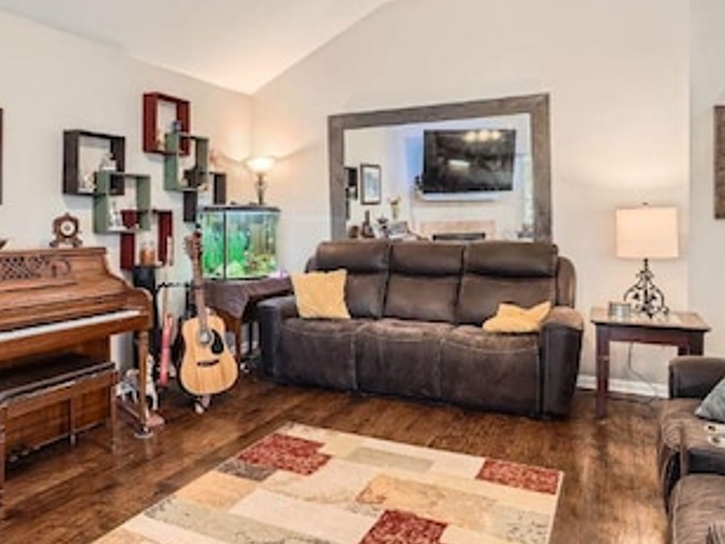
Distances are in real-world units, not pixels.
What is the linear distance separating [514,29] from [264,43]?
191 centimetres

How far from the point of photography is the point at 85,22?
343cm

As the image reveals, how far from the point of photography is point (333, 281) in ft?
15.2

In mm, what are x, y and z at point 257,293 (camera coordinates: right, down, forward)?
(-807, 144, 4442)

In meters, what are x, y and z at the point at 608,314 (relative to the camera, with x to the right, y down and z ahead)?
(1.46, 0.24, 4.02)

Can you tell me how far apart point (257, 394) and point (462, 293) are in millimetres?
1626

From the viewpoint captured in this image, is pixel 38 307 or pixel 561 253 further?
pixel 561 253

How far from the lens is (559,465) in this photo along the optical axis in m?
3.20

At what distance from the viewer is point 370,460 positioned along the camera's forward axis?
311cm

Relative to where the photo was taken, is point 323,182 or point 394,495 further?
point 323,182

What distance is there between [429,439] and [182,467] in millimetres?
1344

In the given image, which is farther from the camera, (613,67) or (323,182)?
(323,182)

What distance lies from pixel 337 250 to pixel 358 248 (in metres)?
0.17

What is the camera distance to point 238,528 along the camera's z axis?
92.8 inches

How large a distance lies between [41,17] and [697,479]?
371cm

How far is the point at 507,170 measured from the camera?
470 centimetres

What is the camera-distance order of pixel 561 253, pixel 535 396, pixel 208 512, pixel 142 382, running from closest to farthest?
pixel 208 512 → pixel 142 382 → pixel 535 396 → pixel 561 253

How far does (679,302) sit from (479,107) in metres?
1.90

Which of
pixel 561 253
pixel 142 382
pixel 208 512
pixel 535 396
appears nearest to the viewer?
pixel 208 512

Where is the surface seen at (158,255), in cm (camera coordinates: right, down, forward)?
(-149, -13, 420)

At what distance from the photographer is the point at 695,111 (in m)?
4.25

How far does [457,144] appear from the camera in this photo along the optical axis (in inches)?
188

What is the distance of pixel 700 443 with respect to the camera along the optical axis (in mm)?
2126
